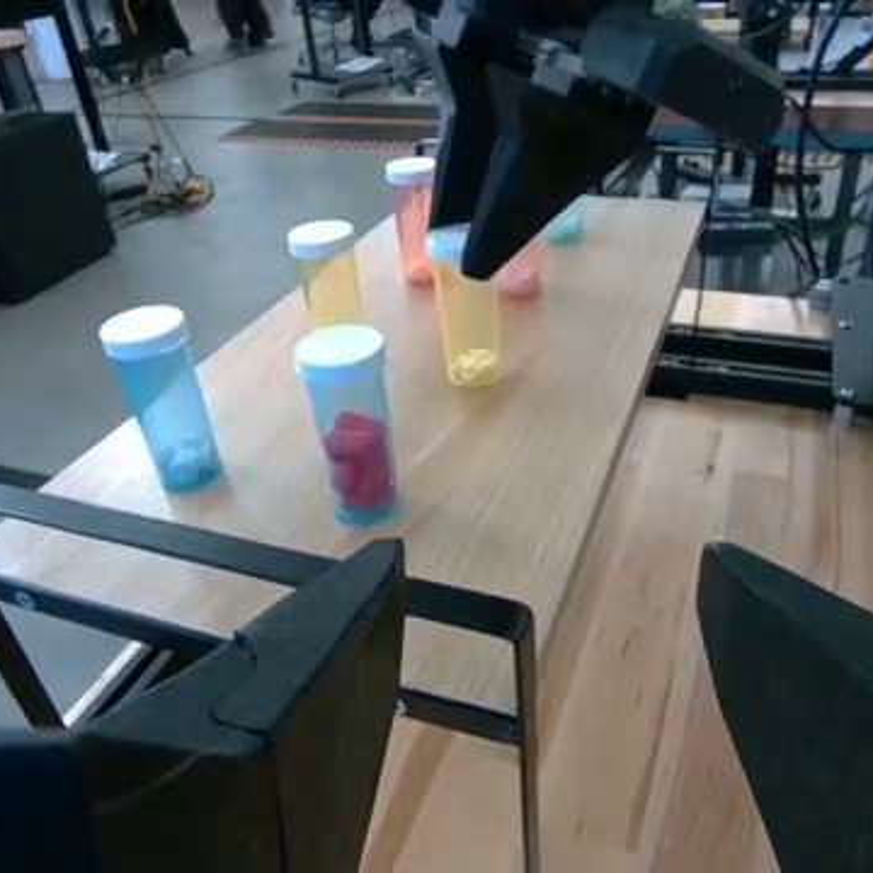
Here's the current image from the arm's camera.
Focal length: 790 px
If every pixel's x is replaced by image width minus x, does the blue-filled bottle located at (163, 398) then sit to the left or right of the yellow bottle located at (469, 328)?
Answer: right
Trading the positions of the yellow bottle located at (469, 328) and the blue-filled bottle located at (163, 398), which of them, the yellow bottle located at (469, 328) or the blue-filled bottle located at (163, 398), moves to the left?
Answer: the yellow bottle
